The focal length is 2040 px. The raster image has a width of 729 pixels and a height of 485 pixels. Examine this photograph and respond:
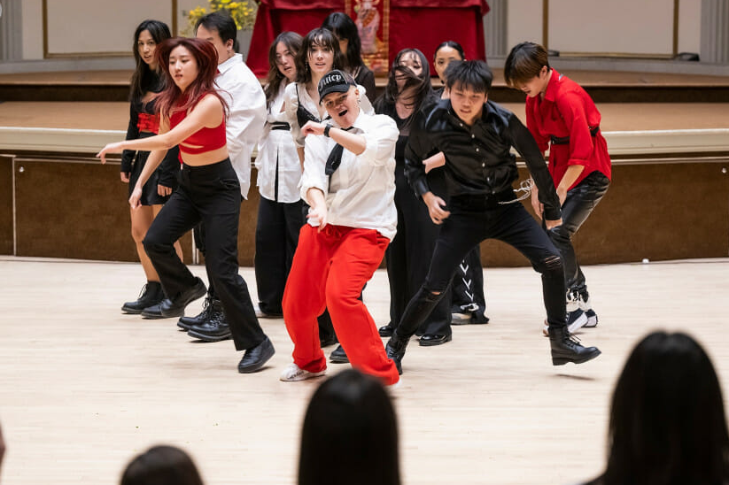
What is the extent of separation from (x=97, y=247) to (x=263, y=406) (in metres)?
5.04

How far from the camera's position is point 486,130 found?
25.7ft

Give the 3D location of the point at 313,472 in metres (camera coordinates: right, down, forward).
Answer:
(-0.08, 0.35, 3.07)

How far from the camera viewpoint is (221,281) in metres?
8.27

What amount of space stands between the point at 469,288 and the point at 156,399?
8.42ft

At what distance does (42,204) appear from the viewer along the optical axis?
40.7 feet

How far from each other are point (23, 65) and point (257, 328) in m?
12.0

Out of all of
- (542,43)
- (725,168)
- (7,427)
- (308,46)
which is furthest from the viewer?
(542,43)

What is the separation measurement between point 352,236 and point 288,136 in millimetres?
2068

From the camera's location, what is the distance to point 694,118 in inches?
560

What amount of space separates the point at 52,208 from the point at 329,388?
9479 millimetres

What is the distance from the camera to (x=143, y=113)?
9668 mm

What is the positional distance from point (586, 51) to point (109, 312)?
11.8 meters

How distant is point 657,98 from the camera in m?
16.9

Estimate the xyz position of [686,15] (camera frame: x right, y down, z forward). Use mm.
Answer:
(3273, -2307, 20721)

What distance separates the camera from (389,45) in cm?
1686

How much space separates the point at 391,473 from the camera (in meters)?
3.08

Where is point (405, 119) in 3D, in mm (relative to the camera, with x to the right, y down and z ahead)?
(180, -542, 9018)

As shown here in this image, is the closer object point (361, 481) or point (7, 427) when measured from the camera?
point (361, 481)

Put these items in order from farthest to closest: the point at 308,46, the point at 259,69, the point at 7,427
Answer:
the point at 259,69, the point at 308,46, the point at 7,427

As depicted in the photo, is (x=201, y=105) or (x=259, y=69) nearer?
(x=201, y=105)

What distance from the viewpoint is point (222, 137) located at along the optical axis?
8.34 m

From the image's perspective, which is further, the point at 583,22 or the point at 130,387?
the point at 583,22
